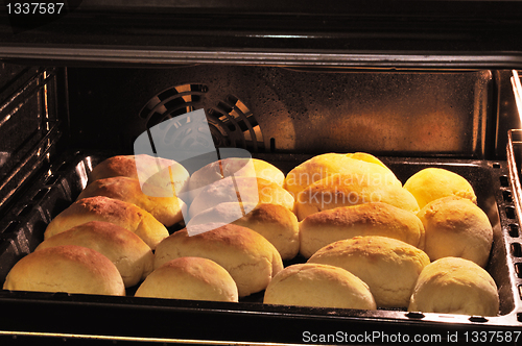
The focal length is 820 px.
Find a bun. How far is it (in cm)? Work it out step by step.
Pixel: (228, 254)
Edges: (161, 242), (282, 266)
Size in pixels = sqrt((282 - 161)^2 + (266 - 242)^2) = 123 px
Physical size: about 10.0 cm
Distance = focal length * physical size / size in pixels = 820 * 10.0 / 123 = 66.7 cm
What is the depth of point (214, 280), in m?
0.62
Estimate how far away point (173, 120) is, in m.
0.82
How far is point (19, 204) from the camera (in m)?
0.74
